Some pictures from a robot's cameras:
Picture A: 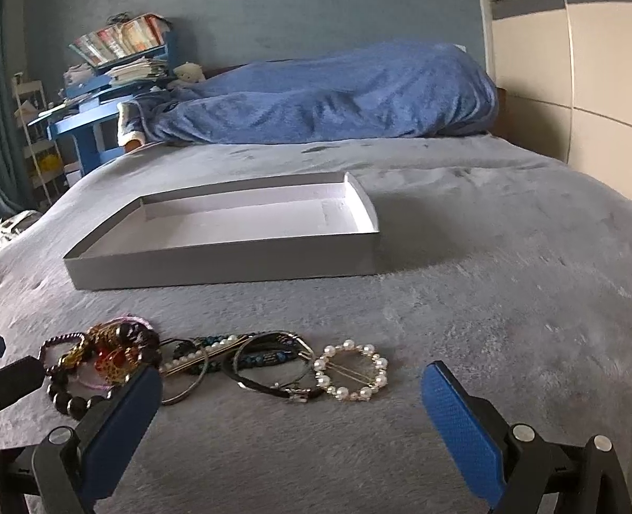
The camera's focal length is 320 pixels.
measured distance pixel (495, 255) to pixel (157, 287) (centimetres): 30.9
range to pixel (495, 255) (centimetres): 27.3
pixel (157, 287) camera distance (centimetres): 25.7
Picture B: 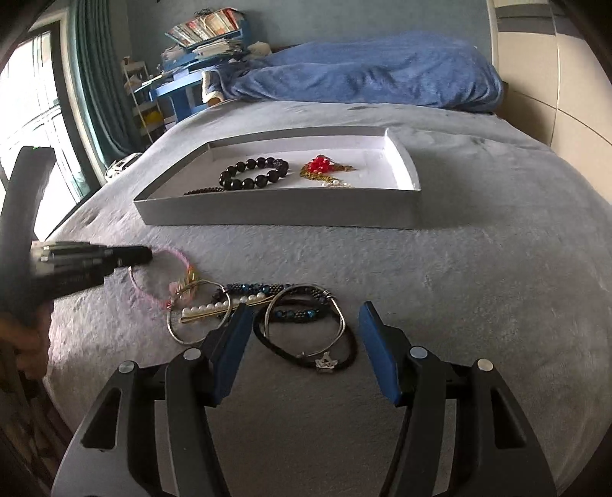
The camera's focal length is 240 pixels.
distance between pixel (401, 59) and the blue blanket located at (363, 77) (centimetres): 23.1
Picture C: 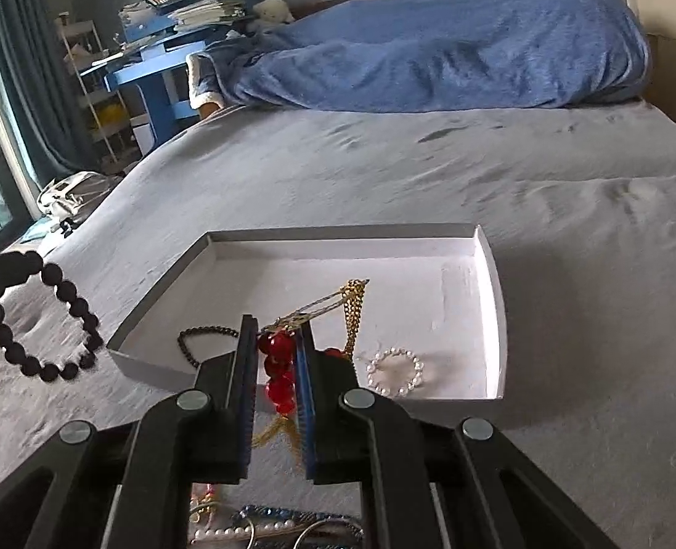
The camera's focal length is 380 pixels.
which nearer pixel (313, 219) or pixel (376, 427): pixel (376, 427)
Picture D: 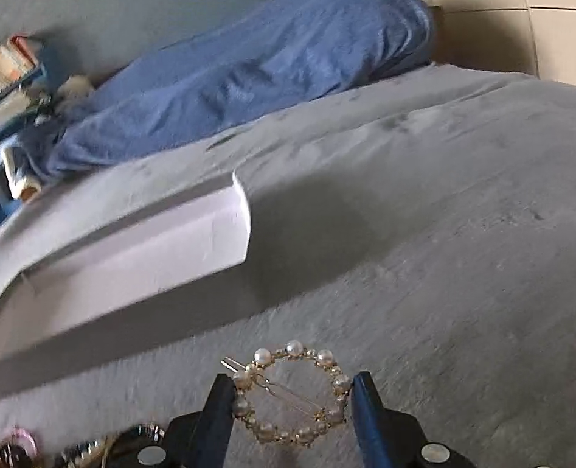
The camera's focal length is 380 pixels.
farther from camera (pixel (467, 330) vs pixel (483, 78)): pixel (483, 78)
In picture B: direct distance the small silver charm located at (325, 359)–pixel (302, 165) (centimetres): 24.3
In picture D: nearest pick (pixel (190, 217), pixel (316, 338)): pixel (316, 338)
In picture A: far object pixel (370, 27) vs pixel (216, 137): pixel (370, 27)
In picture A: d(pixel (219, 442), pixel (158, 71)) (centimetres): 164.0
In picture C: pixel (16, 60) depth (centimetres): 116.3
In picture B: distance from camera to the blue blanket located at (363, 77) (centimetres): 75.9
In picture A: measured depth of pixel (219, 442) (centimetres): 12.9
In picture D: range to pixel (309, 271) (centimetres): 24.7
